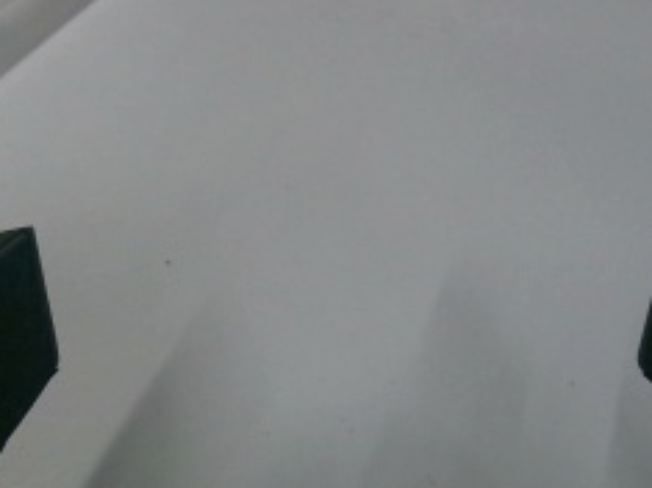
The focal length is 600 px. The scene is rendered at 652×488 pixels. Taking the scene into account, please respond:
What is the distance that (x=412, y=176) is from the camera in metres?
0.16

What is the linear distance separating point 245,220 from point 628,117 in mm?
119

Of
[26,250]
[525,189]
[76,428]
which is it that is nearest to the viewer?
[26,250]

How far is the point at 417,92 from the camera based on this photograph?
0.18 m

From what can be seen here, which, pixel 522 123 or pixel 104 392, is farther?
pixel 522 123

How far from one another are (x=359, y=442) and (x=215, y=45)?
0.435 feet

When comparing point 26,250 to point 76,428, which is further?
point 76,428

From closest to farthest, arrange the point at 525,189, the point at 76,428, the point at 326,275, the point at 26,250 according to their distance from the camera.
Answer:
the point at 26,250
the point at 76,428
the point at 326,275
the point at 525,189

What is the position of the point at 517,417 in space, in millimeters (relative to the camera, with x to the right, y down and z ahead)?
(39, 36, 124)

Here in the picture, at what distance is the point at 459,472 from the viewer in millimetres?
116

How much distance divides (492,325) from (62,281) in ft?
0.32

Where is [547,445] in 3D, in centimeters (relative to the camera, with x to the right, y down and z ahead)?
(4.4, 4.0, 12.1)

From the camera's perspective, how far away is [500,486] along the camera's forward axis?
11.5 centimetres

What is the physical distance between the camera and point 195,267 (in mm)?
141

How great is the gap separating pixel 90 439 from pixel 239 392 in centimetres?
3.1

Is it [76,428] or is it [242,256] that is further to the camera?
[242,256]

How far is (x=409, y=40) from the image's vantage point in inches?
7.84

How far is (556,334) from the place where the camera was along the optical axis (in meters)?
0.14

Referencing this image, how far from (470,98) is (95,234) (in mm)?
114

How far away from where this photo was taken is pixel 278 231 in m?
0.15

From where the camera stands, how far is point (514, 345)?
0.13m

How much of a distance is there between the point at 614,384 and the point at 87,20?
0.609 feet

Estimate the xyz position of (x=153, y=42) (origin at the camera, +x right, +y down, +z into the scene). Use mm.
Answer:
(-55, -64, 191)
